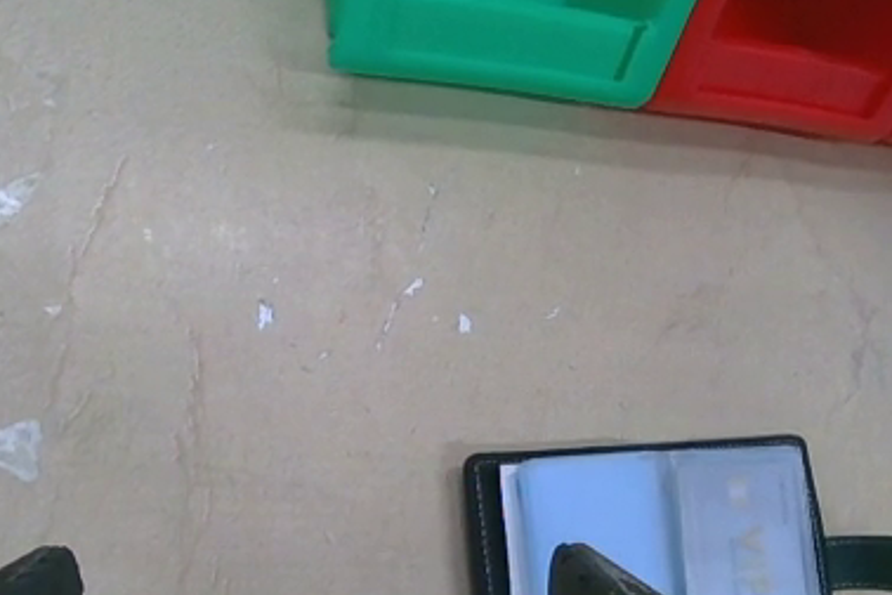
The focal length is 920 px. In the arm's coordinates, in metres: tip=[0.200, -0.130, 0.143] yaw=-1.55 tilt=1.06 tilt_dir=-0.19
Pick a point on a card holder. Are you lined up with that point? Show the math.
Card holder: pixel (683, 511)
Where the gripper would land if lowered vertically: (168, 578)
Offset right in the image ≈ 0.180 m
Offset up in the image ≈ 0.023 m
Image right, in the arm's axes = (cos(yaw), sin(yaw)) = (cos(-1.55), sin(-1.55)) = (0.021, -1.000)
Image up, in the arm's axes = (-sin(yaw), cos(yaw)) = (1.000, 0.021)
Move = offset right · image right + offset up · image up = 0.180 · (0.021, -1.000) + 0.023 · (1.000, 0.021) = (0.027, -0.180) m
Goal = tip + move = (0.200, -0.130) + (0.027, -0.180) = (0.227, -0.310) m
Distance to move = √(0.027² + (-0.180)²) = 0.182 m
Lined up (within 0.02 m)? 0.182 ≥ 0.02, so no
